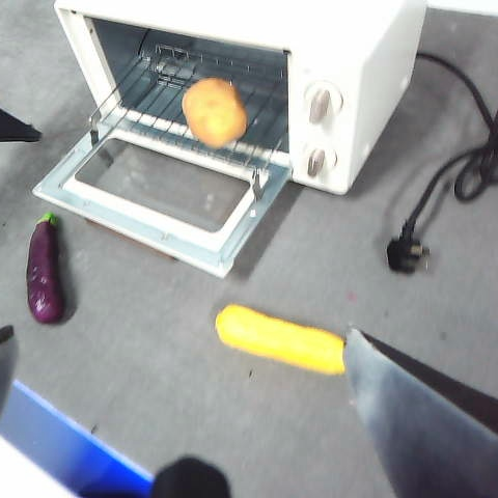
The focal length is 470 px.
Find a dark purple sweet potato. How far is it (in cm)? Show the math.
Pixel: (45, 269)
Endpoints: (26, 271), (60, 268)
Span in the image = sqrt((60 - 26)^2 + (271 - 268)^2) = 34 px
Actual span ≈ 3.8 cm
Depth = focal length * actual span / span in the image = 470 * 3.8 / 34 = 52.5 cm
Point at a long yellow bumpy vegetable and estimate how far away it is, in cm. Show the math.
Pixel: (279, 339)
Endpoints: (275, 360), (287, 320)
Span in the image = sqrt((287 - 275)^2 + (360 - 320)^2) = 42 px
Actual span ≈ 3.9 cm
Depth = focal length * actual span / span in the image = 470 * 3.9 / 42 = 43.6 cm
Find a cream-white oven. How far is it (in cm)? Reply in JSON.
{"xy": [361, 63], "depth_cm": 38.5}
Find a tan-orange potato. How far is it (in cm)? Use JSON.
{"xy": [215, 112], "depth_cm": 48.4}
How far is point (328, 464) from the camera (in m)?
0.40
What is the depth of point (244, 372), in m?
0.46
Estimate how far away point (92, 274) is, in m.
0.56
